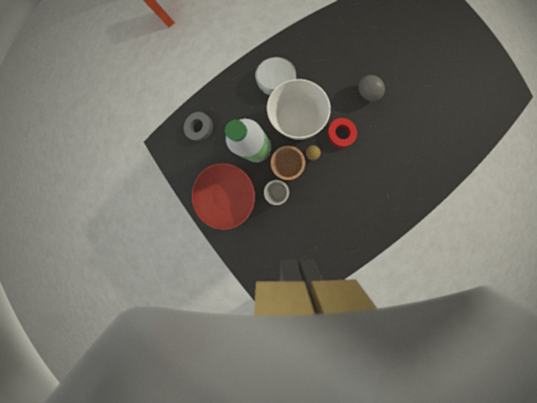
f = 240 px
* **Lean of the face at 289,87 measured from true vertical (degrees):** 8
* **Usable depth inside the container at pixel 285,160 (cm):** 5
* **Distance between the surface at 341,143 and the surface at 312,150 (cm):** 6
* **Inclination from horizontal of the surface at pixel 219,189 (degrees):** 1
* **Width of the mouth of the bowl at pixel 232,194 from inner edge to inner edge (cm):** 13
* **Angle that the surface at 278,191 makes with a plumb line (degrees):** 90
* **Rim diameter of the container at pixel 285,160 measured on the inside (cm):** 6
